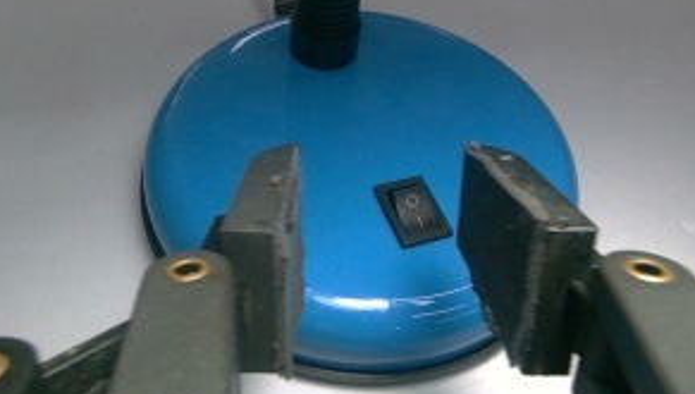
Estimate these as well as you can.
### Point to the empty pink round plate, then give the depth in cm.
The camera can't see the empty pink round plate from here.

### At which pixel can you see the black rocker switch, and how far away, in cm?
(414, 216), 14cm

